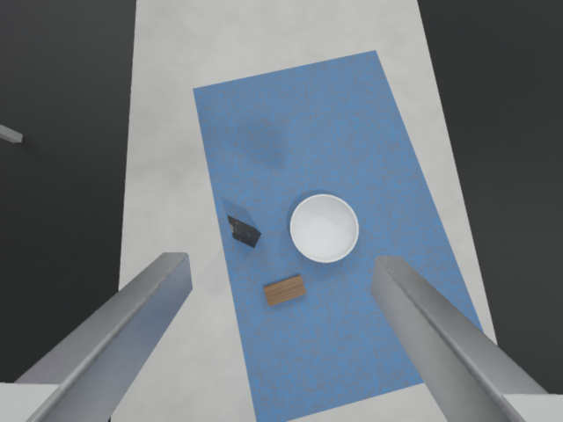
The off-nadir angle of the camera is 11°.
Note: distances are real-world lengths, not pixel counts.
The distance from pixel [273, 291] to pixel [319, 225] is 15.7 cm.
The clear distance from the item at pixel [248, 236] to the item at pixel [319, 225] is 5.7 cm.
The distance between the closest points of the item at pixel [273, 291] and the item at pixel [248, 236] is 7.6 cm.
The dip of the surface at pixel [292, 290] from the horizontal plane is 0°.
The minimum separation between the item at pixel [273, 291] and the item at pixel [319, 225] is 3.9 cm.
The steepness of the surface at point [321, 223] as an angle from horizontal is 0°.
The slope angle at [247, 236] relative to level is 74°.
